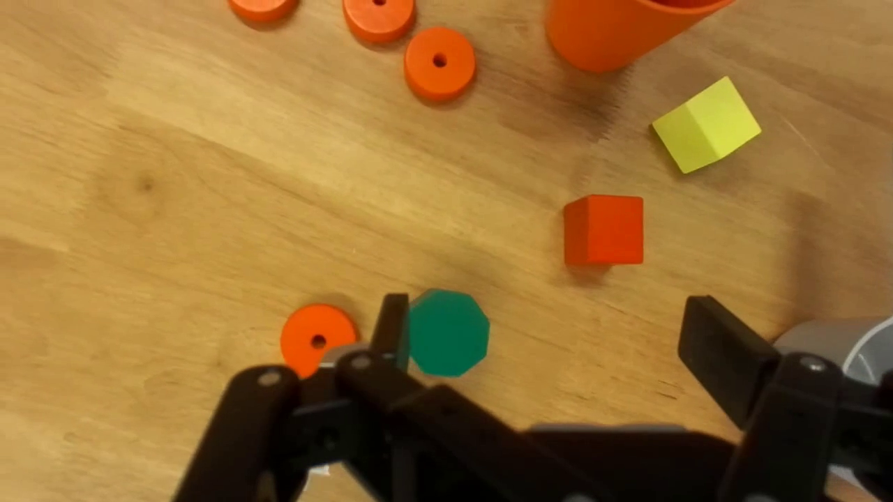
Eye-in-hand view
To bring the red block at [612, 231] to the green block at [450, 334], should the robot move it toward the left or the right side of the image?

left

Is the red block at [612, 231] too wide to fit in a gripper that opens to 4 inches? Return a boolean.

false

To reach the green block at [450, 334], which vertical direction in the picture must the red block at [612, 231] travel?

down

